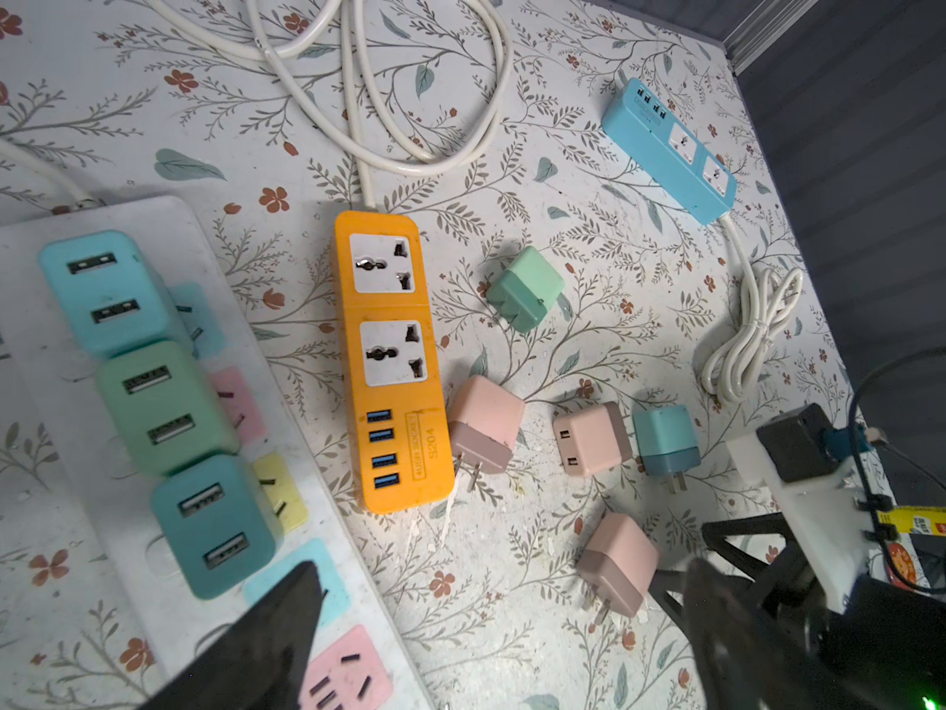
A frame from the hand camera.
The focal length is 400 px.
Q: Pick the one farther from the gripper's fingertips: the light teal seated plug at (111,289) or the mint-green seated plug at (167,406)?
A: light teal seated plug
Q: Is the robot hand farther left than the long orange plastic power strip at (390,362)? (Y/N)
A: N
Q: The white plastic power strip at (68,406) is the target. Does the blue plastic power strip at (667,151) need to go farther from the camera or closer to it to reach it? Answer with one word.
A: closer
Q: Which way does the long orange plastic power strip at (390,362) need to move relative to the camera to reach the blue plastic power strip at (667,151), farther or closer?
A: farther
